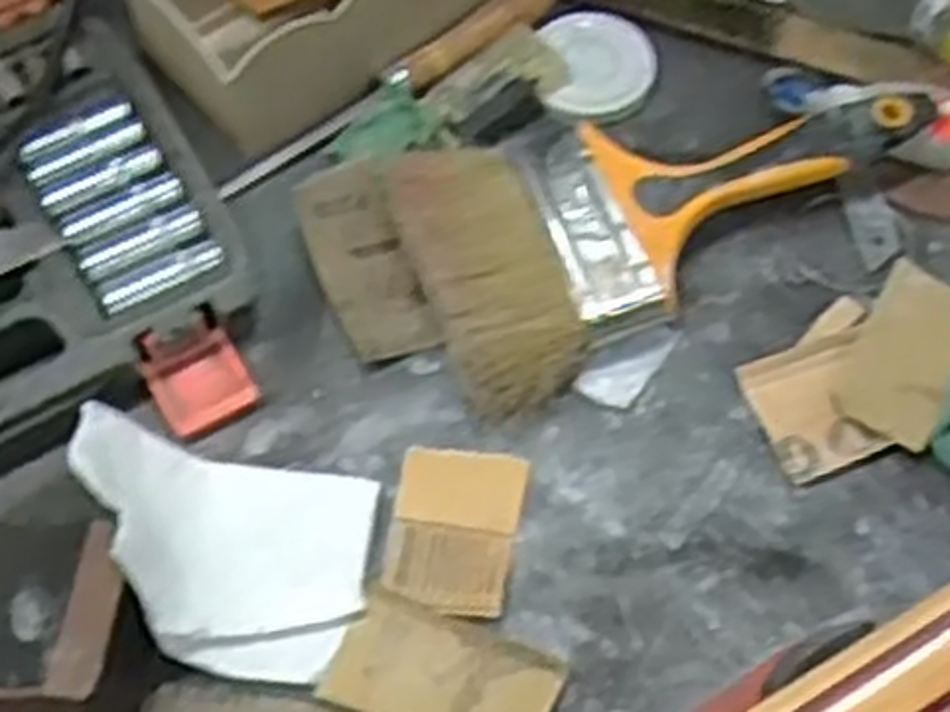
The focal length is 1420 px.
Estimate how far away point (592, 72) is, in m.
0.66
